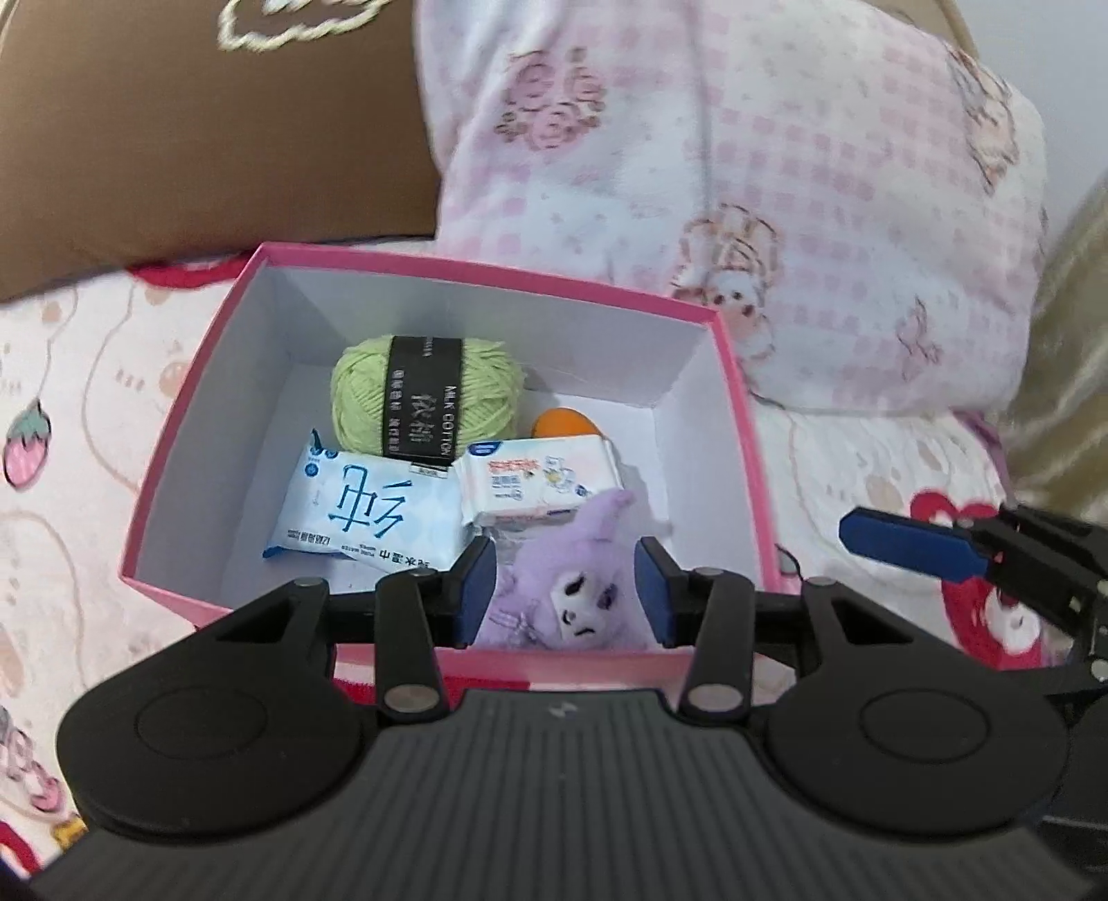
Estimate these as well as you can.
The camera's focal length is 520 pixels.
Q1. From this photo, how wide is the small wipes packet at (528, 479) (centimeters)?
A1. Around 5 centimeters.

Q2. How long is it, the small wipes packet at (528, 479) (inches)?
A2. Around 3 inches.

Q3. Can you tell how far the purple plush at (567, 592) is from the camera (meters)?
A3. Around 0.25 meters.

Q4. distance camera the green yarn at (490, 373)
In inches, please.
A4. Around 12 inches.

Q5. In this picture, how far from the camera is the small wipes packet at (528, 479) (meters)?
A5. Around 0.27 meters.

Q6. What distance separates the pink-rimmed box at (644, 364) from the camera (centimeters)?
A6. Around 35 centimeters.

